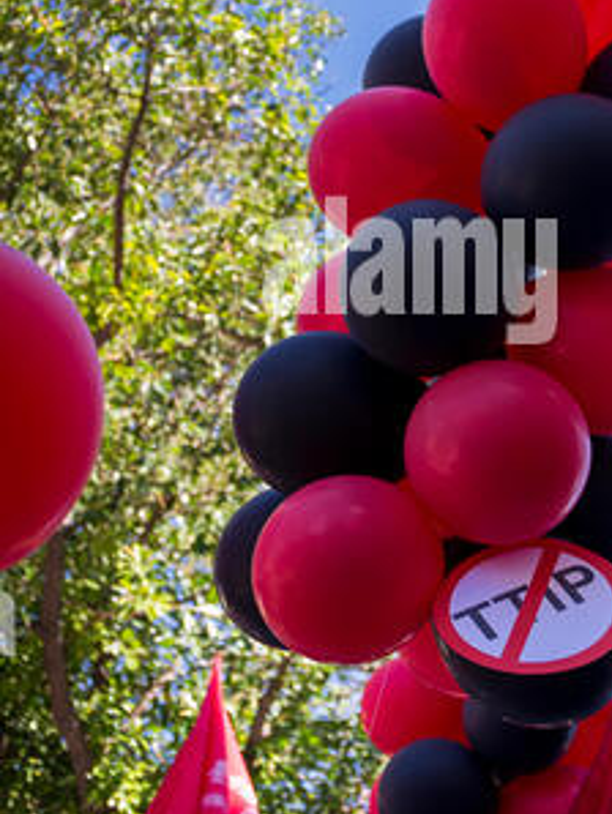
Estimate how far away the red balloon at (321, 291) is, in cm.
262.1
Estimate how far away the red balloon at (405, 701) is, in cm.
304.9
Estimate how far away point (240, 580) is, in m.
2.445
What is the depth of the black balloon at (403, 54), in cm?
289.5
